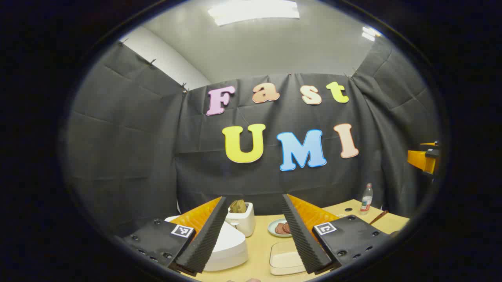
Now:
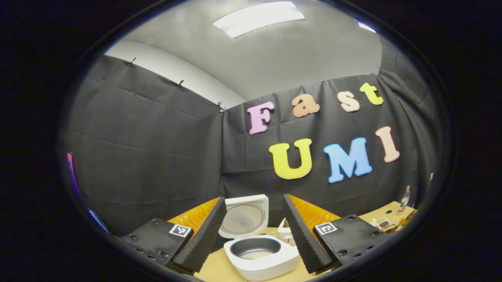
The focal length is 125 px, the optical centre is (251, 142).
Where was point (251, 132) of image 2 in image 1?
[208, 113]
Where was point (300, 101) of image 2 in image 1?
[262, 88]
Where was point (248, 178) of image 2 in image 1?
[198, 159]
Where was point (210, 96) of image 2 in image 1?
[176, 77]
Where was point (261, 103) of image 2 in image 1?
[223, 87]
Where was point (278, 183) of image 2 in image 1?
[229, 166]
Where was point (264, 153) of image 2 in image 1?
[217, 134]
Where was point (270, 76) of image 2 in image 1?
[243, 65]
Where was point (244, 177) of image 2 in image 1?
[195, 158]
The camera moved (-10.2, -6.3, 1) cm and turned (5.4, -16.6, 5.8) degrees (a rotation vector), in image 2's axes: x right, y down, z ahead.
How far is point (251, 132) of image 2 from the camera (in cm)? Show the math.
Match in image 1: (208, 113)
Lens distortion: too large to triangulate
Depth by eye ≈ 126.3 cm
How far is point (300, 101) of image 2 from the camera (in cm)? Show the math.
Match in image 1: (262, 88)
Lens distortion: too large to triangulate
Depth by eye ≈ 108.4 cm
